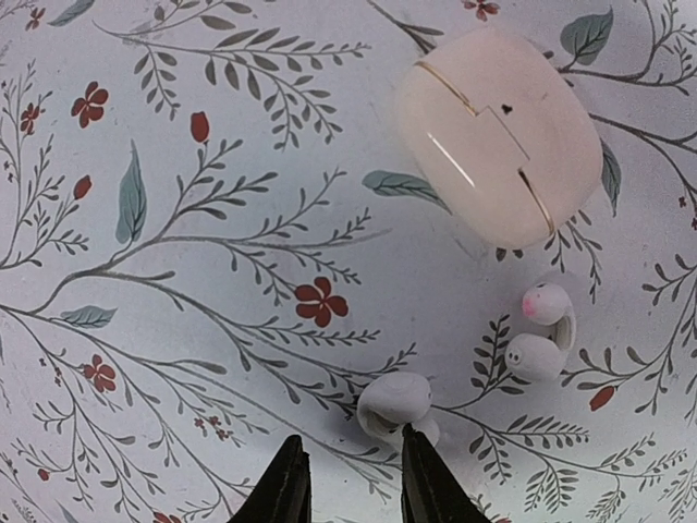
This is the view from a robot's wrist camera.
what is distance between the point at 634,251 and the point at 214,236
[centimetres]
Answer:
13.2 cm
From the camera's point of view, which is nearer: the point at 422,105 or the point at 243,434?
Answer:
the point at 422,105
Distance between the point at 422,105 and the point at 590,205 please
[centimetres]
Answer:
6.3 cm
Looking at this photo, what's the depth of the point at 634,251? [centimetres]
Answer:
9.6 cm
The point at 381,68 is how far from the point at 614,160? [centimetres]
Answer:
7.8 cm
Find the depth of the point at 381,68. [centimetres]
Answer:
9.5 cm
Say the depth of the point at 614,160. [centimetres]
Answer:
9.4 cm
